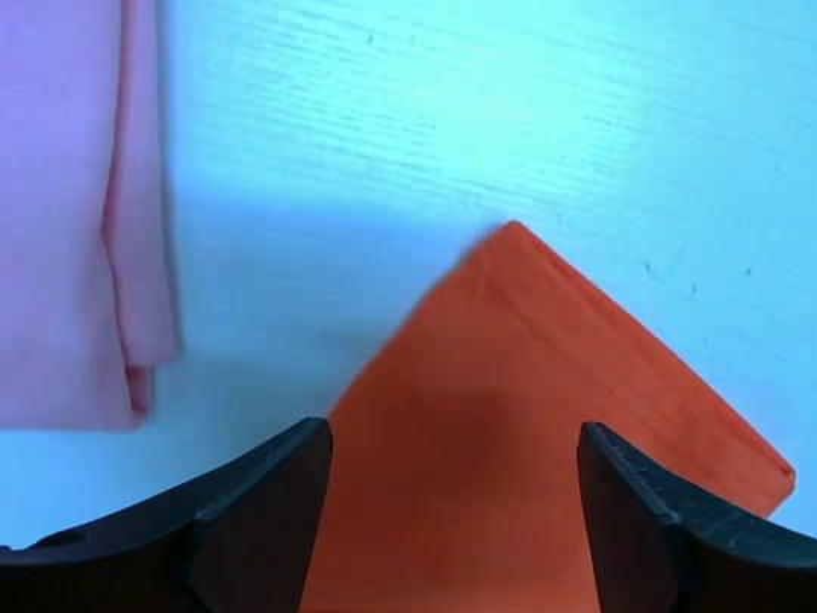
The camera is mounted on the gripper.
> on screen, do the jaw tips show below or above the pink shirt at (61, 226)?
Below
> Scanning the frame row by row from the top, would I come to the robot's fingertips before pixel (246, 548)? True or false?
True
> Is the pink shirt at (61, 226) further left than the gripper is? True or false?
True
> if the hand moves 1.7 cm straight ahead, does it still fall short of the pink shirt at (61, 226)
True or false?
True
